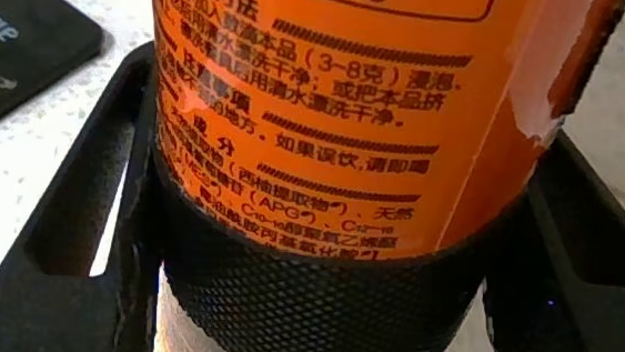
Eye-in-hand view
Input: The surface at (489, 223) — depth in mm?
Output: 78mm from the camera.
Input: Give the depth of the surface at (233, 218) relative to the camera. Use mm.
Output: Looks like 75mm.
Input: From the camera, how far is the surface at (192, 203) in mm?
Output: 78mm or so.
